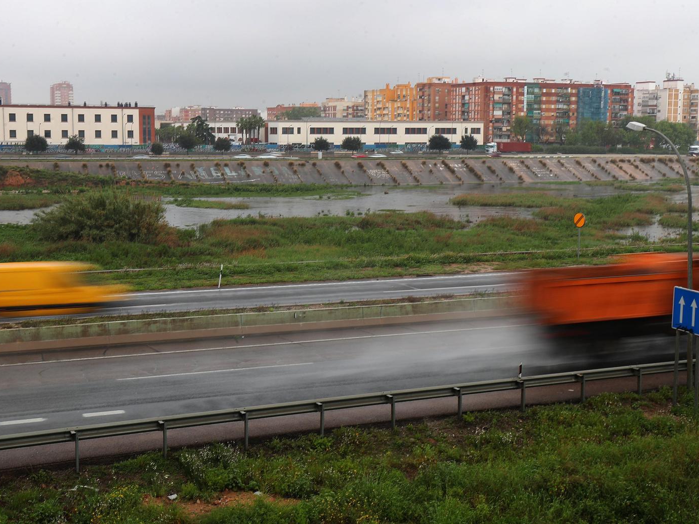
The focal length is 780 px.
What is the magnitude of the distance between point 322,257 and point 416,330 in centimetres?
1614

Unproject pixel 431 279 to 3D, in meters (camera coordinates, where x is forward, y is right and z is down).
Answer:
(32.97, 3.45, 0.76)

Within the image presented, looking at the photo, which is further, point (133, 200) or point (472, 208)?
point (472, 208)

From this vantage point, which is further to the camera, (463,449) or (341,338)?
(341,338)

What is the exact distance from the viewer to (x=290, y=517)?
1092 cm

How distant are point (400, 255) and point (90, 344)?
2140 cm

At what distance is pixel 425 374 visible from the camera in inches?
733

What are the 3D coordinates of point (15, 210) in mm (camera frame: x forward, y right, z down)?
(62104, -27131, -4161)

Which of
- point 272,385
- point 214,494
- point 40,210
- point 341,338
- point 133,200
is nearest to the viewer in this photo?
point 214,494

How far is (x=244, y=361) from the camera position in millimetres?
19865

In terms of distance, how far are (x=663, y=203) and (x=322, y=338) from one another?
189 ft

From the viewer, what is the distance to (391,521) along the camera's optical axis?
11086 mm

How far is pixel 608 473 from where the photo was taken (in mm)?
12613

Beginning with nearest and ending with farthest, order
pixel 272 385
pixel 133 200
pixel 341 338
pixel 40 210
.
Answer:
pixel 272 385, pixel 341 338, pixel 133 200, pixel 40 210

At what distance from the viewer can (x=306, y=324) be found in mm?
23545

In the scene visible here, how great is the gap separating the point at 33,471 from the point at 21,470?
251 mm

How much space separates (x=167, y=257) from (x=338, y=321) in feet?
54.3

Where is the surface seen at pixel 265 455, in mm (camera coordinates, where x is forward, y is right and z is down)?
(13571, -1470, 3402)

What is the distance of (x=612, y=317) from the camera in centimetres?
1991

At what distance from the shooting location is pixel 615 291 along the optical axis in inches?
784

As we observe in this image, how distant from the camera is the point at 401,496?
11.6m

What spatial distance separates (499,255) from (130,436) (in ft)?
91.0
